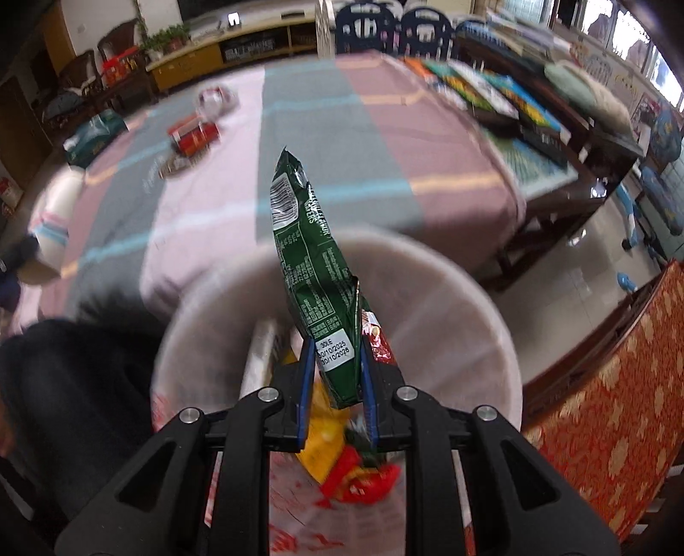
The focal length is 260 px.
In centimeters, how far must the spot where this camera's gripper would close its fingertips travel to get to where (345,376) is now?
1.7

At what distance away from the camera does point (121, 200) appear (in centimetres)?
26.7

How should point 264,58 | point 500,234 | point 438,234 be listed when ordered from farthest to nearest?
1. point 264,58
2. point 500,234
3. point 438,234

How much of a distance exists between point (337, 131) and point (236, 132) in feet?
0.474

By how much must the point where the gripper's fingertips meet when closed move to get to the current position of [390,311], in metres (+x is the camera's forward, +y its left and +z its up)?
(0.117, -0.048, 0.004)

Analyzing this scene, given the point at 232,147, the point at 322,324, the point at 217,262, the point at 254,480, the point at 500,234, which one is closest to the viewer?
the point at 254,480

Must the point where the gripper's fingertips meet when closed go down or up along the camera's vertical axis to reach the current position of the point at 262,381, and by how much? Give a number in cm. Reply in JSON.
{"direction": "down", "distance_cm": 6.1}

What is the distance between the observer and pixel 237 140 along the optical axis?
0.300m

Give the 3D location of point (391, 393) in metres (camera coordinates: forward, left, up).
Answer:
(0.081, -0.018, -0.039)

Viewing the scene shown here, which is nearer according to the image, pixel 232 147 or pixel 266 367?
pixel 266 367

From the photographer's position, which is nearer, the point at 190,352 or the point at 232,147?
the point at 190,352

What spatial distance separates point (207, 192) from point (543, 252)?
2.214ft

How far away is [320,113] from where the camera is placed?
12.65 inches

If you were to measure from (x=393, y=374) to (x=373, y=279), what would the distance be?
5.86 inches

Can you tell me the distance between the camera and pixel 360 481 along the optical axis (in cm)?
20.3

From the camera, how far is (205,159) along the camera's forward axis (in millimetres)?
286

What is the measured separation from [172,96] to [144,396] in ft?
8.206

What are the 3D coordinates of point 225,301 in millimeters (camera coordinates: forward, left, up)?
(195, 90, -19)

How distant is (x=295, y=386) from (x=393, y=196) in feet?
0.684

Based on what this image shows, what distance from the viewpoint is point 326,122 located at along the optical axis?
0.308m

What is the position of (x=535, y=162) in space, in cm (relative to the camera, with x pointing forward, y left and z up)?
(29.1, -30.1, 17.7)

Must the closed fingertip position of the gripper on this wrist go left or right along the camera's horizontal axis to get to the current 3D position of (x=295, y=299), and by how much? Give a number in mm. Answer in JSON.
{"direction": "left", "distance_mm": 22}

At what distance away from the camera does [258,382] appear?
225mm

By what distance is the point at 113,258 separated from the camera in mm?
223

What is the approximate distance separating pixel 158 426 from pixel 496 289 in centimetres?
81.3

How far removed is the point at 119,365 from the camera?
0.183m
